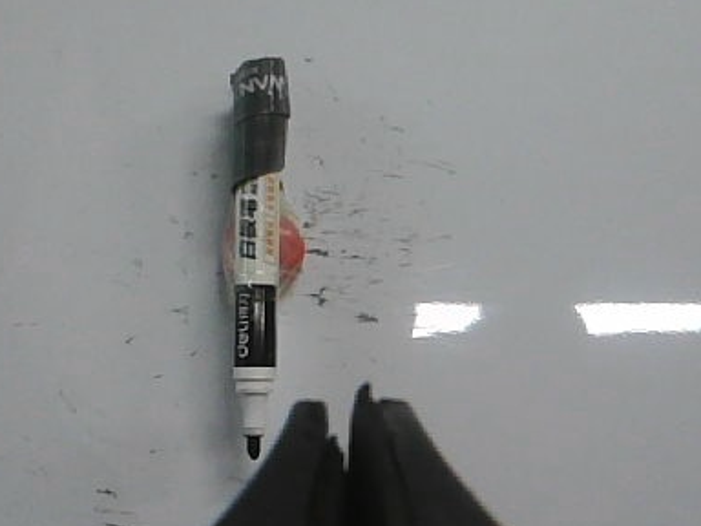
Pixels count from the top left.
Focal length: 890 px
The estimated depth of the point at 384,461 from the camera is 100 mm.
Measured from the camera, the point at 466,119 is 340 mm away.
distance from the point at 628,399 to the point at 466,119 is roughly 120 mm
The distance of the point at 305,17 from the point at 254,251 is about 99 mm.
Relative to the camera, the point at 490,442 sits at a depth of 327 mm.
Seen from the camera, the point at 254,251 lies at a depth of 307 mm.
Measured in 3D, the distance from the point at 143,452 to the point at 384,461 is 243 mm.
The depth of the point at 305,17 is 344 mm.
